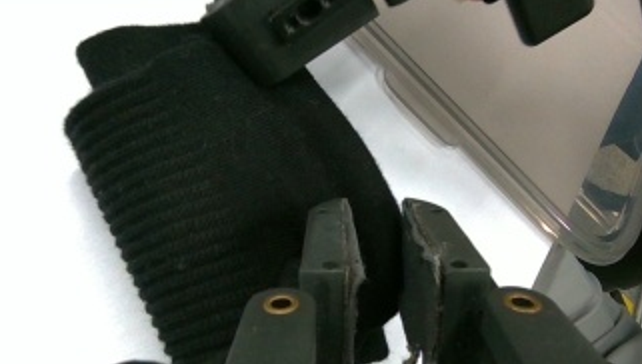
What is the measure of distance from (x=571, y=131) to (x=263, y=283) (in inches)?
7.81

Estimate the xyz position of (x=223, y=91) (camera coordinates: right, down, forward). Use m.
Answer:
(-0.024, -0.023, 0.110)

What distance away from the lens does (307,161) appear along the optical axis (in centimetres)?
9.8

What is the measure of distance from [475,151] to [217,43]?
121mm

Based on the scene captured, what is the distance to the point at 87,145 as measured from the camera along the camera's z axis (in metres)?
0.10

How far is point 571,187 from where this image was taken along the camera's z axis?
0.662 ft

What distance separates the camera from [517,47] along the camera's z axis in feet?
0.75

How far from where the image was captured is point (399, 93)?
183mm

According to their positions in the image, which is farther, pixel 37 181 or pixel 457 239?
pixel 37 181

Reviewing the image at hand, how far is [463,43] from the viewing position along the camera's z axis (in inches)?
8.29

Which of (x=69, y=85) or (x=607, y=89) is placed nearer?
(x=69, y=85)

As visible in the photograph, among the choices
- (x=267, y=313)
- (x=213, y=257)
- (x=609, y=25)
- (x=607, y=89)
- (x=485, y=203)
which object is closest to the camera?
(x=267, y=313)

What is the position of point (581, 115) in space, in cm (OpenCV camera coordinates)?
(14.0, -3.6, 22.9)

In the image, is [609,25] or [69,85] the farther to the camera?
[609,25]

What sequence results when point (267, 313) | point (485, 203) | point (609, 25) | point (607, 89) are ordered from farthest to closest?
1. point (609, 25)
2. point (607, 89)
3. point (485, 203)
4. point (267, 313)

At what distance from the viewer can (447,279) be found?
72mm

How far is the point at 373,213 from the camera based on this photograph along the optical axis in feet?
0.33

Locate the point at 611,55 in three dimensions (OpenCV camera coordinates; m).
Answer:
(0.182, -0.080, 0.267)

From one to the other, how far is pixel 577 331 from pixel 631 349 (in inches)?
10.44

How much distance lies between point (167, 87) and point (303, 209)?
0.132ft

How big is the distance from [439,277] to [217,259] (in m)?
0.04

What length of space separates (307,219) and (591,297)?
0.27m

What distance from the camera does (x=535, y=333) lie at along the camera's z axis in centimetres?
5.9
